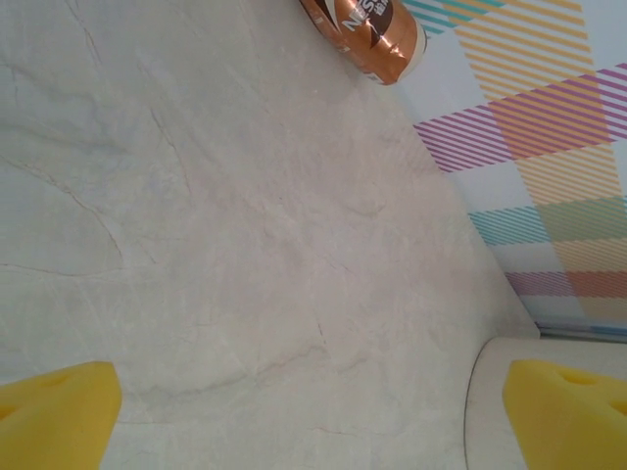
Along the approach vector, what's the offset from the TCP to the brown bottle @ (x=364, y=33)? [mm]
approx. 263 mm
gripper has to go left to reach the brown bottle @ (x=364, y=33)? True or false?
false
